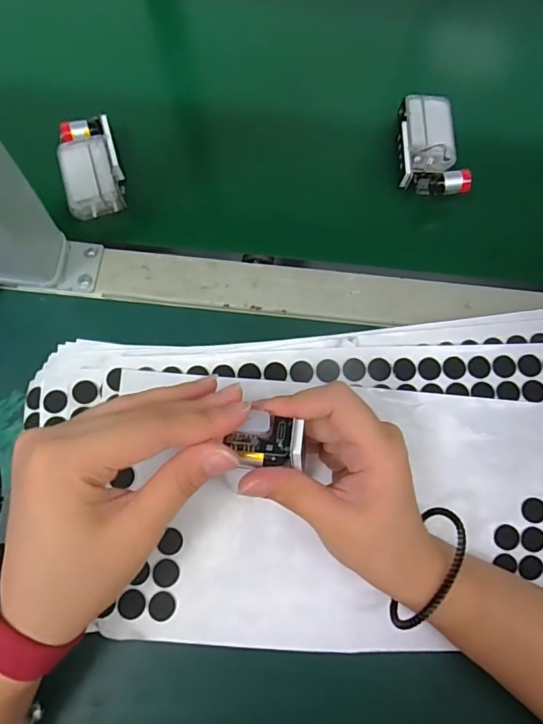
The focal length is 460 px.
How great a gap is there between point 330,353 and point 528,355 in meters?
0.13

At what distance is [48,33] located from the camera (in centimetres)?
64.7

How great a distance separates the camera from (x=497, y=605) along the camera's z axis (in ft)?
0.78

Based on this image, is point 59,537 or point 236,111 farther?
point 236,111

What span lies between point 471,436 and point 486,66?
2.178 ft

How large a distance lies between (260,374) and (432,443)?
4.54 inches

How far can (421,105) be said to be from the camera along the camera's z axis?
1.233 feet

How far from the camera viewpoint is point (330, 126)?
766 millimetres

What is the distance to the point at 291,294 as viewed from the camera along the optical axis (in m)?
0.34

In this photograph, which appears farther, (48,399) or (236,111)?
(236,111)

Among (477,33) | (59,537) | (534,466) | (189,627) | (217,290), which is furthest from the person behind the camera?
(477,33)

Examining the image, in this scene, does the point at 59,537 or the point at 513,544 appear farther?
the point at 513,544

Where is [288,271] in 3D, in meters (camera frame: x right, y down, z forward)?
(0.013, -0.068, 0.345)

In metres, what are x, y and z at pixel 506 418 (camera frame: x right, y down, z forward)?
(0.149, 0.036, 0.291)

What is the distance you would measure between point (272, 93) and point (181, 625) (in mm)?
761

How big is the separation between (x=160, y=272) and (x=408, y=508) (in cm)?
23.7

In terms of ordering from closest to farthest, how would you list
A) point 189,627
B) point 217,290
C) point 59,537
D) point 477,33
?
point 59,537, point 189,627, point 217,290, point 477,33

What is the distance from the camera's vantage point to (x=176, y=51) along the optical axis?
0.70 metres

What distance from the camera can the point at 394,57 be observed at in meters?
0.71

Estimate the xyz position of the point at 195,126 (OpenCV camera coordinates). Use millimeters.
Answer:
(-126, -392, 765)

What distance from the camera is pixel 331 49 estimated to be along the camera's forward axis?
71.2 centimetres

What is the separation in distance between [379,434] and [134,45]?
75.0 centimetres

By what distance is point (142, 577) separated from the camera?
26.2 cm
